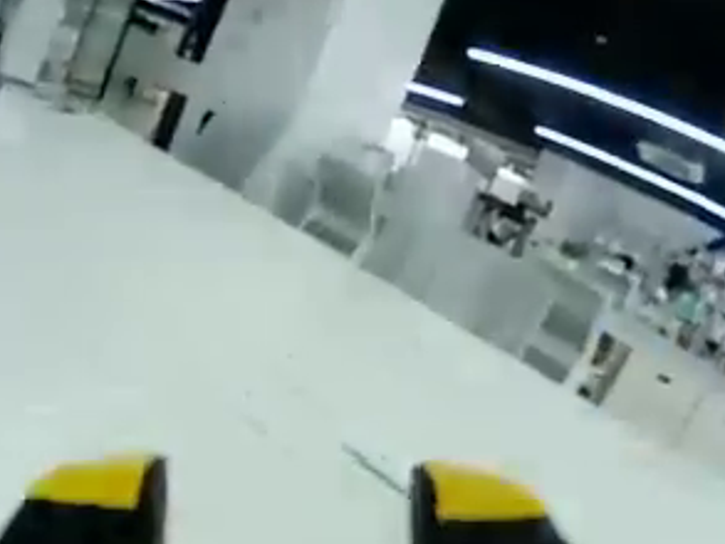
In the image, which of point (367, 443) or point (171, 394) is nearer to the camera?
point (171, 394)

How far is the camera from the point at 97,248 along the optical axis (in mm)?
622

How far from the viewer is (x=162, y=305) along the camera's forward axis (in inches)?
22.33

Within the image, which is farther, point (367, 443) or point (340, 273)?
point (340, 273)

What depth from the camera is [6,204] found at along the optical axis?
59.3cm

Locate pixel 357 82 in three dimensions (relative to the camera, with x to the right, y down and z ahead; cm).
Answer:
(-1.0, -118.6, 313.7)

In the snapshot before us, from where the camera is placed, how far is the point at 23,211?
0.61 m

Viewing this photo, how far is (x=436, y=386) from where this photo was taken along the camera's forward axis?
2.329ft

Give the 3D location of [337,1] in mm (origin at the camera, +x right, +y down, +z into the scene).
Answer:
(-104, -1558, 2723)

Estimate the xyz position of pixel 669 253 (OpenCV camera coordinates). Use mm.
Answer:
(2984, -100, 4414)

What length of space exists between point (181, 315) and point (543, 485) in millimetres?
465

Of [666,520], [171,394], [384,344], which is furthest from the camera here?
[384,344]

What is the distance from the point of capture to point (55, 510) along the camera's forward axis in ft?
0.24

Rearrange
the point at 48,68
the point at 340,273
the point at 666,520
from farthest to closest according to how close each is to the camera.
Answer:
the point at 48,68
the point at 340,273
the point at 666,520

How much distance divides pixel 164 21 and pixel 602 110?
178.41 inches

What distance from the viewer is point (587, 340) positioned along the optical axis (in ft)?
6.44

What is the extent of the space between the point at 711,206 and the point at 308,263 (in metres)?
5.01

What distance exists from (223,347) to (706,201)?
5.40 metres

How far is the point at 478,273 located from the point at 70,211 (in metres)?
0.88

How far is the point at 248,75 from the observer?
2999 millimetres

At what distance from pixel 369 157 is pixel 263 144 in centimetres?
65.0

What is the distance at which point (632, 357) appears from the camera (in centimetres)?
204.6

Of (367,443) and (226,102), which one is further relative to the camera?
(226,102)
